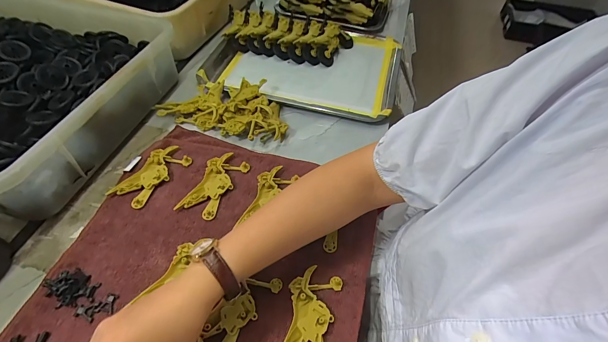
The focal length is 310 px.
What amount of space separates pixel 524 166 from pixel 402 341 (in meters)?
0.193

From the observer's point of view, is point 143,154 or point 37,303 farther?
point 143,154

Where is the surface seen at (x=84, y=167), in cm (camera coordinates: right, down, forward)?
(-29.0, -0.4, 40.7)

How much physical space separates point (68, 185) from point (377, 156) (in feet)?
1.259

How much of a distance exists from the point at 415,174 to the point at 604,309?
15.3 cm

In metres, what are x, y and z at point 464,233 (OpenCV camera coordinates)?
(0.117, 0.045, 0.224)

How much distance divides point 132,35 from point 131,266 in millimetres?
386

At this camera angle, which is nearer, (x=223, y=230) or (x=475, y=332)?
(x=475, y=332)

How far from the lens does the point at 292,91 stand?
1.830 feet

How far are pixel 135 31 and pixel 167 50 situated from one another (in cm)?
6.1

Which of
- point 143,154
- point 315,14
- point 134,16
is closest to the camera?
point 143,154

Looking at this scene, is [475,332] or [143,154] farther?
[143,154]

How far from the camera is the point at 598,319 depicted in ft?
0.478

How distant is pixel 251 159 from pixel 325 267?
188 mm

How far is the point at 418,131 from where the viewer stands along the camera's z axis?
27.3cm

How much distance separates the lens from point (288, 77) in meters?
0.576

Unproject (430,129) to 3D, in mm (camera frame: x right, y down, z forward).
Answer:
(111, -36, 268)

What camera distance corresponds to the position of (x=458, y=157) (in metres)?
0.247

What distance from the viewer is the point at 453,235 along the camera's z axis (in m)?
0.232

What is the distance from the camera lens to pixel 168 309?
0.245 m

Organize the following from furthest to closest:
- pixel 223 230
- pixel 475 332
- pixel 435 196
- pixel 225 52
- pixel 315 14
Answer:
pixel 315 14
pixel 225 52
pixel 223 230
pixel 435 196
pixel 475 332

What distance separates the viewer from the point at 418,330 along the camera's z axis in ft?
0.856

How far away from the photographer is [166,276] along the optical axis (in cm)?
33.4
